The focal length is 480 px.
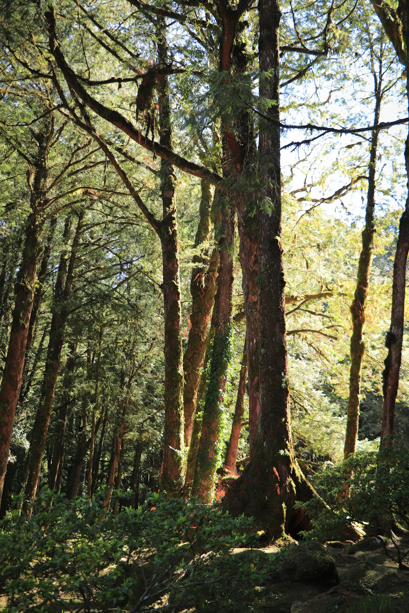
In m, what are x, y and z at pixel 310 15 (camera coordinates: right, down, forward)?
(2.40, -6.56, 10.78)

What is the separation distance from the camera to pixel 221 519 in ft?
11.5

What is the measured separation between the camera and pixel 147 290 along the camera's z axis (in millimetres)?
16869

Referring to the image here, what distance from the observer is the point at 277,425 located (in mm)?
6373

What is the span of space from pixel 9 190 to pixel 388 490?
530 inches

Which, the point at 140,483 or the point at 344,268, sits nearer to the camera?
the point at 344,268

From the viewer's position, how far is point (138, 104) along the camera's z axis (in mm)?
9506

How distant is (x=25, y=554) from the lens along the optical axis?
8.84 feet

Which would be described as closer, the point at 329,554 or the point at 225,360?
the point at 329,554

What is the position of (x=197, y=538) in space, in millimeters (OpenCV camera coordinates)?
(-50, 1600, 3296)

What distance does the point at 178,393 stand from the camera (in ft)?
31.1

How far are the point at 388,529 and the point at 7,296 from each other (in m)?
13.4

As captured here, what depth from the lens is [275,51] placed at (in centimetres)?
742

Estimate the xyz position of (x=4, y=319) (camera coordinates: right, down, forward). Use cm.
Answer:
(-702, 45, 1681)

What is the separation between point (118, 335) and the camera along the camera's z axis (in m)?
18.0

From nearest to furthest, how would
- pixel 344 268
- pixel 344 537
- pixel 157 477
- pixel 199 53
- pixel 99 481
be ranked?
1. pixel 344 537
2. pixel 199 53
3. pixel 344 268
4. pixel 157 477
5. pixel 99 481

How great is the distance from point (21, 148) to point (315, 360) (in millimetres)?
11645

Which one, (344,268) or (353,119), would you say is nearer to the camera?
(353,119)

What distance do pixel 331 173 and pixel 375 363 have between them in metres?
5.82

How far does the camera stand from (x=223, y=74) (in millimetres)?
6491

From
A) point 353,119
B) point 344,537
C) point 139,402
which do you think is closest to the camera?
point 344,537

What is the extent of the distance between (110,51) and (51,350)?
9.46m

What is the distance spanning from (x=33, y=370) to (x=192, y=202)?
334 inches
